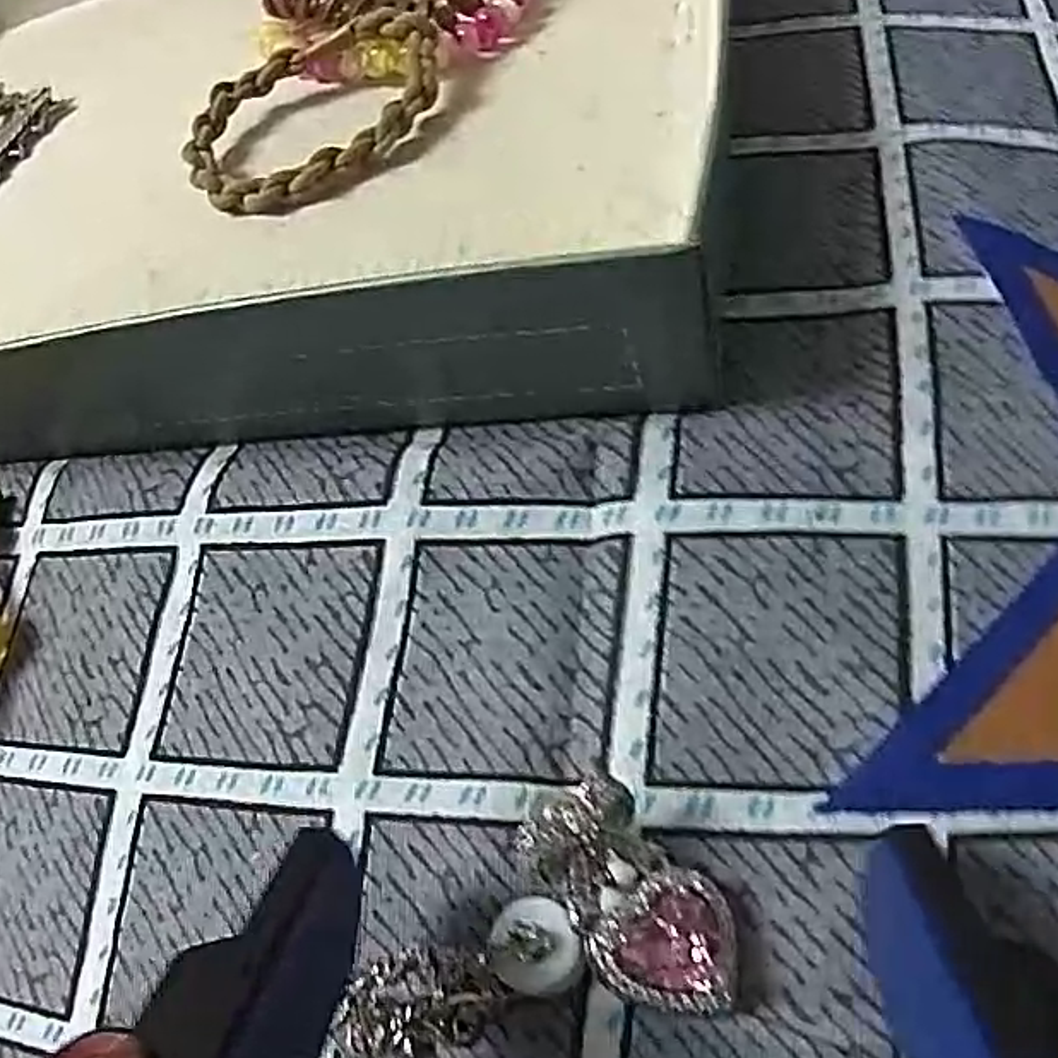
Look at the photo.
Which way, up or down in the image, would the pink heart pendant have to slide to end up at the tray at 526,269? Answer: up
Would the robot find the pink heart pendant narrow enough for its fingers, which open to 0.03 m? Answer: yes
